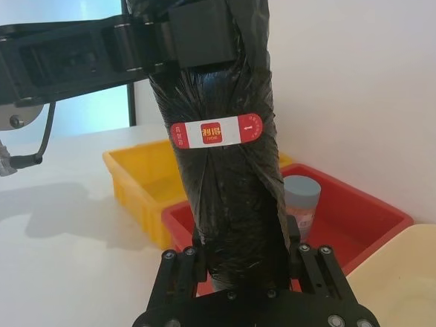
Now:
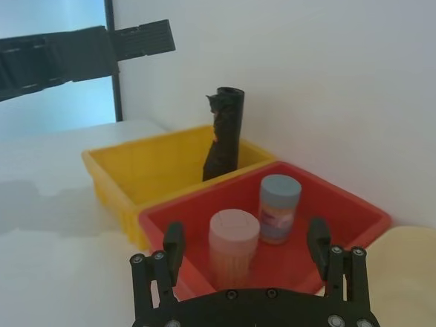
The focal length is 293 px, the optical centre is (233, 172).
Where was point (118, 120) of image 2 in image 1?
[132, 124]
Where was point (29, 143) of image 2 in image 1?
[47, 145]
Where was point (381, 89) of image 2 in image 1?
[401, 90]
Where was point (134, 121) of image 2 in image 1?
[147, 125]
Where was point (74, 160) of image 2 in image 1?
[92, 162]
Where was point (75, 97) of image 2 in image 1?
[90, 103]
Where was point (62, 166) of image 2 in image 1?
[80, 167]
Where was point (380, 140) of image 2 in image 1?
[400, 141]
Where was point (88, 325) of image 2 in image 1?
[112, 320]
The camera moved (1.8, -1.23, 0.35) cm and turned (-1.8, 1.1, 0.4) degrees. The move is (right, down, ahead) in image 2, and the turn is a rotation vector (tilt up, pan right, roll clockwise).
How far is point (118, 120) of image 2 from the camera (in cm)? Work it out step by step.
In image 1: (132, 124)
Lens distortion: small
Corrected for the turn = (132, 124) rotated by (1.8, -1.1, -0.4) degrees = (125, 115)
Disparity in x = 125 − 118 = 7 px, too small to triangulate
Estimated depth ≈ 90.3 cm
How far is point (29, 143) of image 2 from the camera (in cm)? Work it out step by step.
In image 1: (47, 145)
Lens distortion: small
Corrected for the turn = (47, 145) rotated by (1.8, -1.1, -0.4) degrees = (38, 137)
Disparity in x = 38 − 29 = 9 px, too small to triangulate
Estimated depth ≈ 57.5 cm
